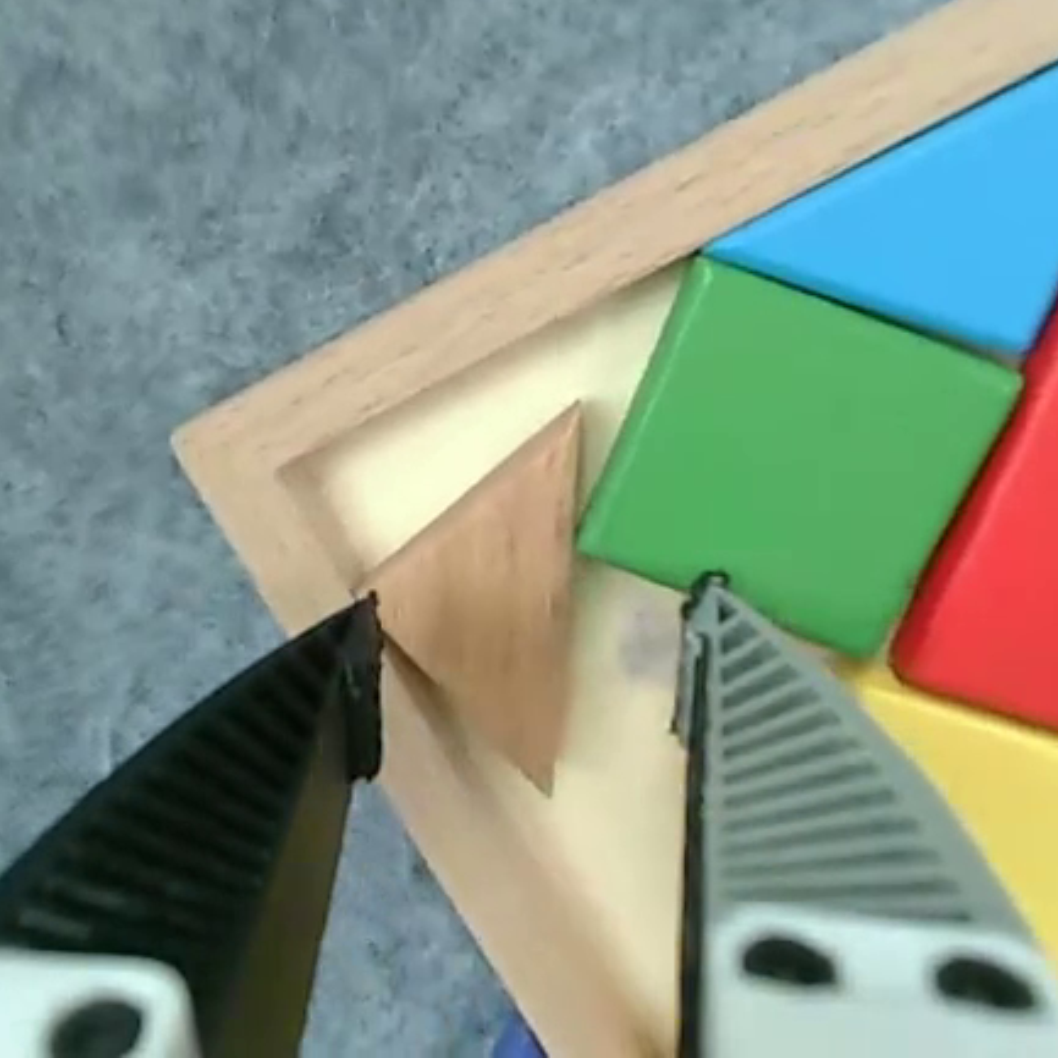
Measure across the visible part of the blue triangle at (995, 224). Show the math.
Real span ≈ 2.2 cm
Edge pixels: (942, 122), (1042, 315)
Apparent span = √((1042 - 942)² + (315 - 122)²) = 217 px
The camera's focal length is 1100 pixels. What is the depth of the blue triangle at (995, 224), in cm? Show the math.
Distance from the camera = focal length · real span / apparent span = 1100 · 2.2 / 217 = 11.2 cm
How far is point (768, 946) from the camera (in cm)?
7.5
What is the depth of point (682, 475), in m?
0.122
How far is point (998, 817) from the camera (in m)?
0.127
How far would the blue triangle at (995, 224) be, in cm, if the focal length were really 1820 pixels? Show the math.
Distance from the camera = focal length · real span / apparent span = 1820 · 2.2 / 217 = 18.5 cm
